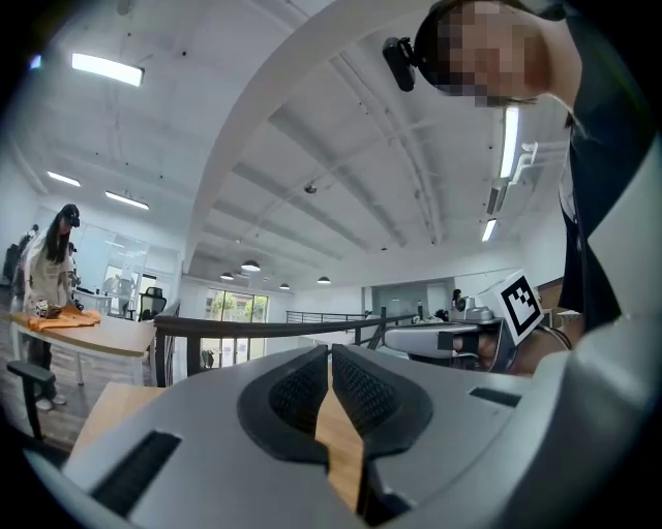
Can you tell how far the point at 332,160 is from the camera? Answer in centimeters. Approx. 268.9 cm
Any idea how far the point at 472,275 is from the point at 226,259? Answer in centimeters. Approx. 1040.4 cm
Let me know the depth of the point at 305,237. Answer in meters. Approx. 5.976 m
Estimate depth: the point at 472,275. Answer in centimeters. Approx. 425.8 cm
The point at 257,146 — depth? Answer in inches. Approx. 92.3 in
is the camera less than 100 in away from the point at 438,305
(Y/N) N
